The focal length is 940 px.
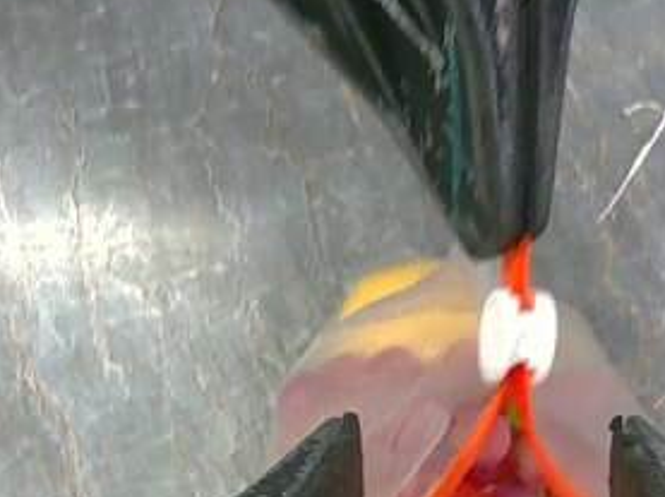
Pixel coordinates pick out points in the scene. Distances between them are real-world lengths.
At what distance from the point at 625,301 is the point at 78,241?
0.23 meters

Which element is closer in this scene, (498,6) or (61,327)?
(498,6)

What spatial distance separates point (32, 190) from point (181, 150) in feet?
0.20

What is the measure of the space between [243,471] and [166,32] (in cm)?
18.8

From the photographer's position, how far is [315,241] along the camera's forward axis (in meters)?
0.41

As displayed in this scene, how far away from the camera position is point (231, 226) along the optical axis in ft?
1.33

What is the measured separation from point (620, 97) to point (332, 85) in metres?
0.13

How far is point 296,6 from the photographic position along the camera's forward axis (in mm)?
159

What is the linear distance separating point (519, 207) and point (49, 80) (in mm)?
307

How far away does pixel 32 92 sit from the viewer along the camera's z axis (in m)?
0.41

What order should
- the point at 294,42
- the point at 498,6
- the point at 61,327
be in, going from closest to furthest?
the point at 498,6
the point at 61,327
the point at 294,42

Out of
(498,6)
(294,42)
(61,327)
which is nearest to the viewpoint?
(498,6)

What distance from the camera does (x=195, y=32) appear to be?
423 mm

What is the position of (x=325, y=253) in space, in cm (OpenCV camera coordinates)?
(-0.2, 0.2, 40.6)

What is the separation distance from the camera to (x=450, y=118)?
0.14 m

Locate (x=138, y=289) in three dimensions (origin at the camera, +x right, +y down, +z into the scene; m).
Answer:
(-0.077, 0.017, 0.399)

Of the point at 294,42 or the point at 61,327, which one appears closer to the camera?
the point at 61,327

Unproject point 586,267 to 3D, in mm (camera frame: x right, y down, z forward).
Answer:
(114, 8, 411)

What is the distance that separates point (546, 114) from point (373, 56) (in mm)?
30

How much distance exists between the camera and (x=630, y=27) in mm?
437

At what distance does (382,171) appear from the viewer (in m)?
0.41

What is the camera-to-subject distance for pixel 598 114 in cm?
42.7
